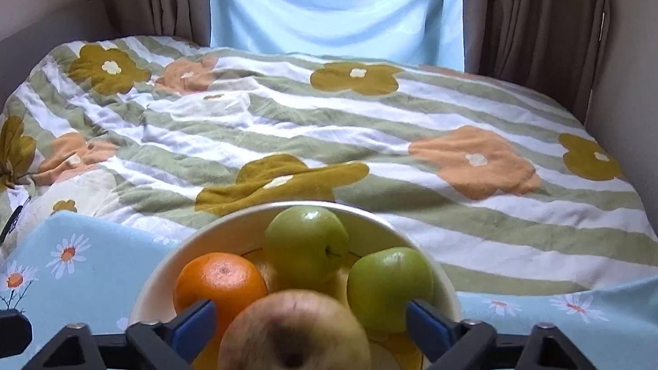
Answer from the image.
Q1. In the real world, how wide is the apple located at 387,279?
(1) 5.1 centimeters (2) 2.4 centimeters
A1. 1

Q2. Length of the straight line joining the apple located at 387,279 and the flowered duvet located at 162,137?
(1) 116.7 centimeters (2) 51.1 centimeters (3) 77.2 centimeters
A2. 3

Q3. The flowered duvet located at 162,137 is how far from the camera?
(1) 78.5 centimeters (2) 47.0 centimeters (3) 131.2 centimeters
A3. 1

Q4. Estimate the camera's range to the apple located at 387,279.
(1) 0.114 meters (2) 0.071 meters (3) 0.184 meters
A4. 3

